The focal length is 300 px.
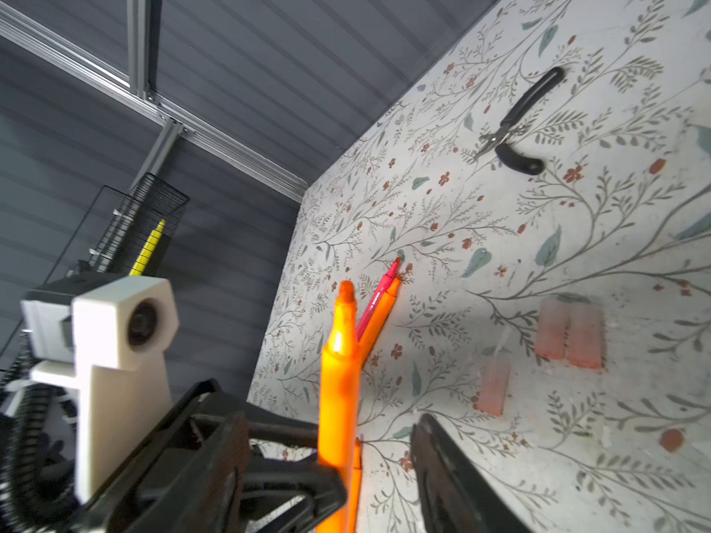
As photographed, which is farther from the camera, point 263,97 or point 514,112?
point 263,97

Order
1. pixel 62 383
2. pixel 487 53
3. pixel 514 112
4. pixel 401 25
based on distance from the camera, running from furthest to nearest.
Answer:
pixel 401 25
pixel 487 53
pixel 514 112
pixel 62 383

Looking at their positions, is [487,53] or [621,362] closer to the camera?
[621,362]

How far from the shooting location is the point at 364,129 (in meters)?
0.689

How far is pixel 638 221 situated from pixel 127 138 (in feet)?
2.914

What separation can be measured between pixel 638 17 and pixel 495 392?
0.972 ft

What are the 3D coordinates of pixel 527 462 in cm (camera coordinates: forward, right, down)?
(20.5, 11.0, 11.8)

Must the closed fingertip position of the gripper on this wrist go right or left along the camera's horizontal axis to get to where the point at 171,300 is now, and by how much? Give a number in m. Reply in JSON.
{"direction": "left", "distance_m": 0.078}

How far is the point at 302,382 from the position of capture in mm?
478

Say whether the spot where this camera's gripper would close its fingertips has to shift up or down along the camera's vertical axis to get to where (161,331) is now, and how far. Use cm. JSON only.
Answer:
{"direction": "up", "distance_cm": 2.0}

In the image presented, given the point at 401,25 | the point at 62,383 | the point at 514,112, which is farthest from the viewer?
the point at 401,25

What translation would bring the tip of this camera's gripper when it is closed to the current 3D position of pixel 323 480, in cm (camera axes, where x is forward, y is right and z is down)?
(2.5, -0.4, 3.1)

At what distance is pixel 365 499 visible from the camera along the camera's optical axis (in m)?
0.296

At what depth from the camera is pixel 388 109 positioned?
59.3 cm

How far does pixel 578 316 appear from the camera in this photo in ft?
0.656

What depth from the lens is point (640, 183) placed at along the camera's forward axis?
8.30 inches

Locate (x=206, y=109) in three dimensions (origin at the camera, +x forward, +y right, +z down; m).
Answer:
(0.713, -0.377, -0.369)

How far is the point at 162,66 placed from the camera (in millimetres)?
623

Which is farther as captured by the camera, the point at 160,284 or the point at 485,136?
the point at 485,136

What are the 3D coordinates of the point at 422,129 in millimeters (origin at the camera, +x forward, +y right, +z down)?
(453, 97, -193)

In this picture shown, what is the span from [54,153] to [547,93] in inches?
33.85

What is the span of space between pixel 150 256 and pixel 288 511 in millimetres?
524

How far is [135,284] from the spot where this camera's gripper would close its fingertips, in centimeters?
10.1

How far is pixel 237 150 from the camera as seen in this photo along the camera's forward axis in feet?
2.610

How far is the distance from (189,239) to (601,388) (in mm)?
757

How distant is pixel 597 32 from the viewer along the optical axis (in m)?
0.275

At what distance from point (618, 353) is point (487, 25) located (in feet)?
1.365
